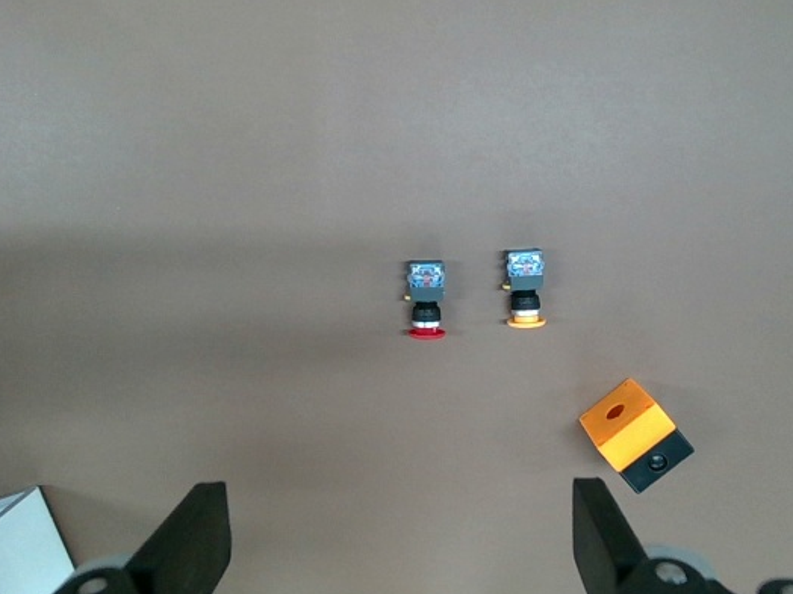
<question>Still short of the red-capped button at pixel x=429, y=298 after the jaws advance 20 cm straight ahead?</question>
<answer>Yes.</answer>
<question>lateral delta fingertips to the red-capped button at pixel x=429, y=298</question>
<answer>0.4 cm right.</answer>
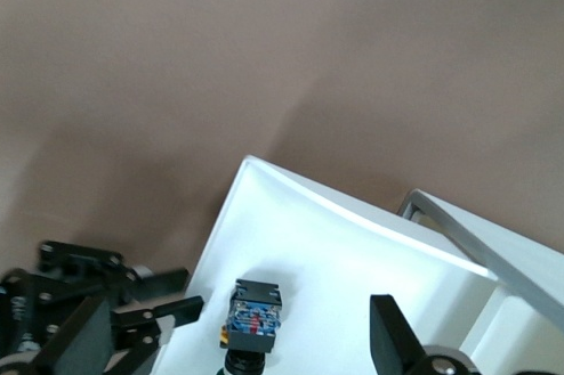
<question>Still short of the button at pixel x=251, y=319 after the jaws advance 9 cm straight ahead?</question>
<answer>Yes.</answer>
